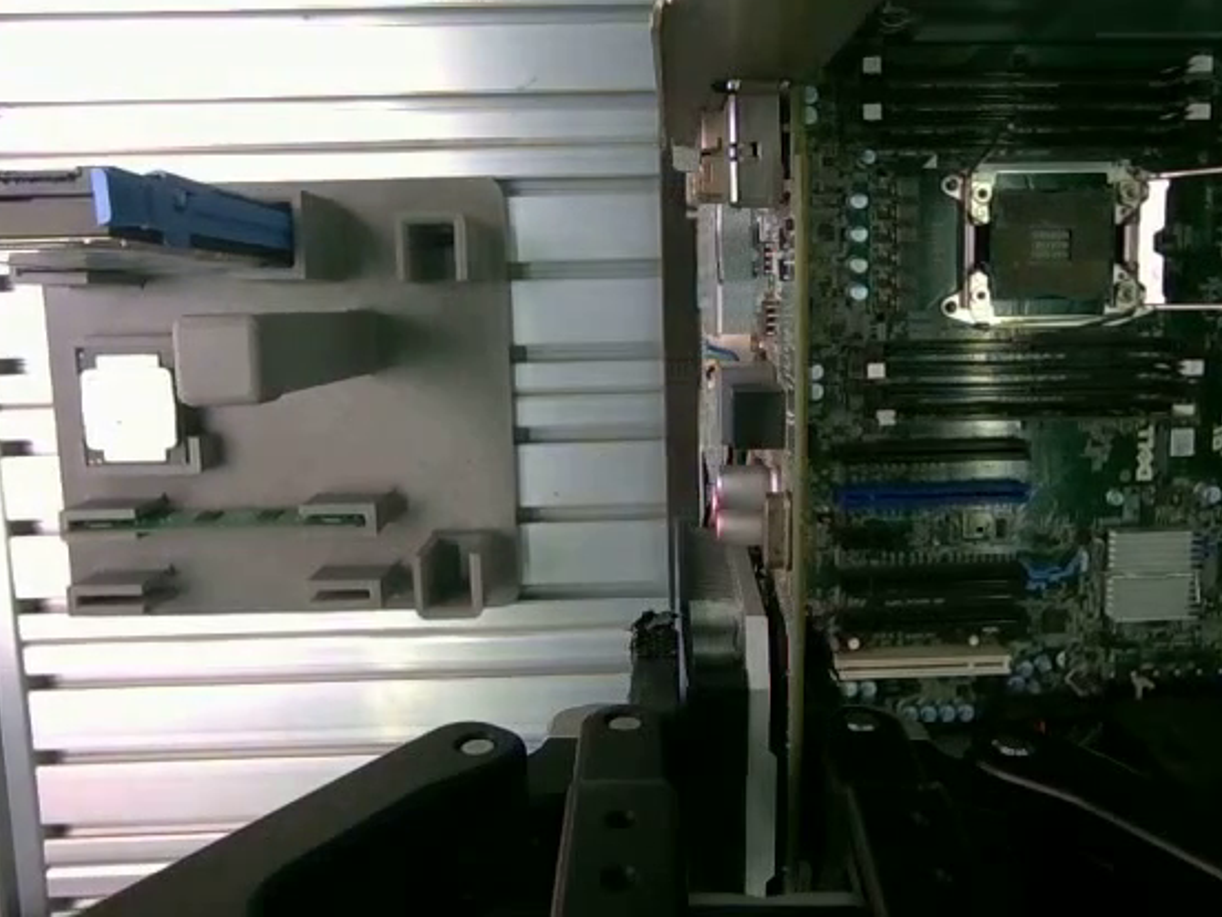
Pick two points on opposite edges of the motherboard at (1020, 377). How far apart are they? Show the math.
True size ≈ 31.2 cm
Opposite edges: (994, 705), (1047, 45)
Size in the image = √((1047 − 994)² + (705 − 45)²) = 662 px
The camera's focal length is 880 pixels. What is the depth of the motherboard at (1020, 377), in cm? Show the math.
Depth = focal length × true size / size in the image = 880 × 31.2 / 662 = 41.5 cm
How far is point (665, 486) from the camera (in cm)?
43.1
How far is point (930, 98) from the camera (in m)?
0.39
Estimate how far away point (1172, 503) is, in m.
0.42
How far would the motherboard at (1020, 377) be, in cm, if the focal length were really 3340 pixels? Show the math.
Depth = focal length × true size / size in the image = 3340 × 31.2 / 662 = 157.4 cm
